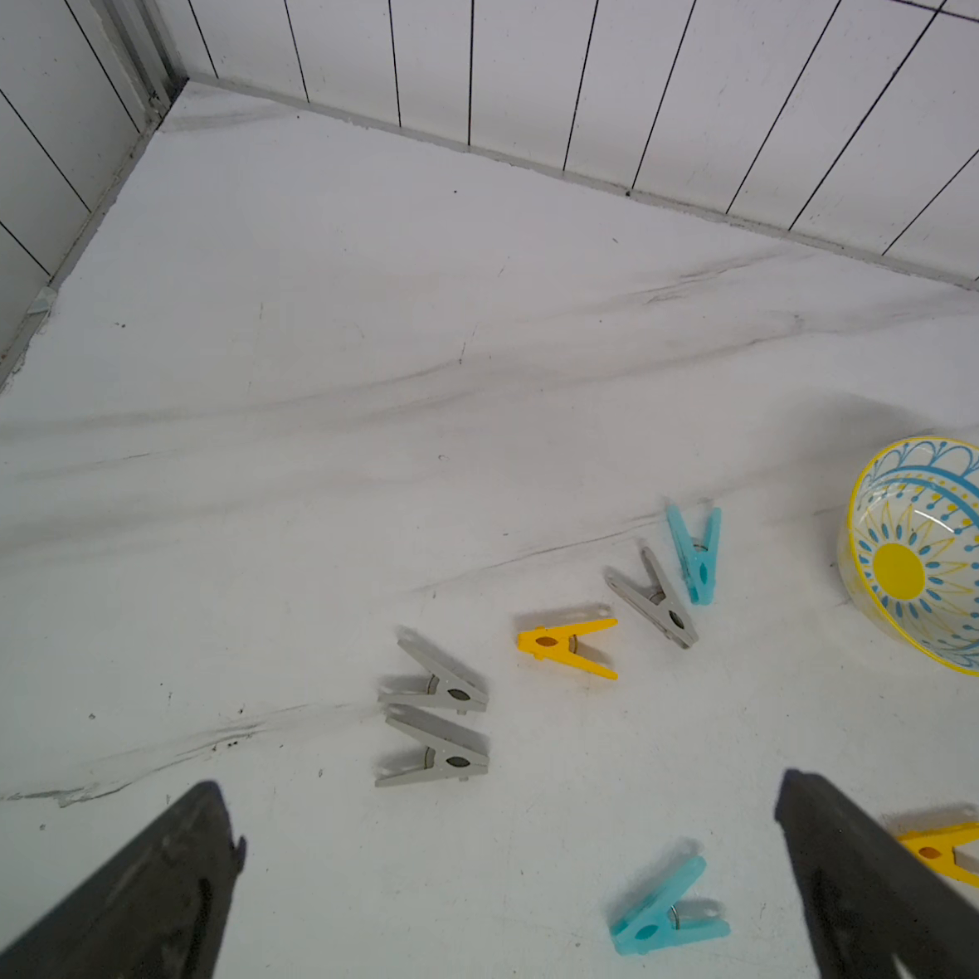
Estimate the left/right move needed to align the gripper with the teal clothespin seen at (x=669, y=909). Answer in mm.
right by 86mm
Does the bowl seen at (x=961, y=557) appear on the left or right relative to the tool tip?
right
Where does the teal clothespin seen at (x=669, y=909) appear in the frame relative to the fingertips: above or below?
below
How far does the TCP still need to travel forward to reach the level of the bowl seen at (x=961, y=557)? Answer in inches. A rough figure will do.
8in
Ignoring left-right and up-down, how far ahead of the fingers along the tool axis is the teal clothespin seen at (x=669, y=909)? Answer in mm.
90mm
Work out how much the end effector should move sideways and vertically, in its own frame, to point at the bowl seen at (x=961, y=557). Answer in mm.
right by 278mm / down by 97mm
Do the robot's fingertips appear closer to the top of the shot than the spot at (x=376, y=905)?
yes
